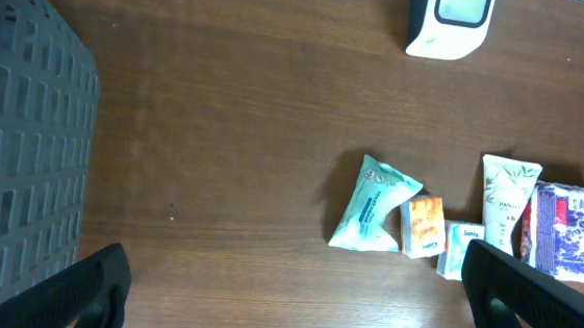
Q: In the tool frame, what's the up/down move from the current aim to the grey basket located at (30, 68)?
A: 1.9 centimetres up
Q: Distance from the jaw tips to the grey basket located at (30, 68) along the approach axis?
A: 14.8 centimetres
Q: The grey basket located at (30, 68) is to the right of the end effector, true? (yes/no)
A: no
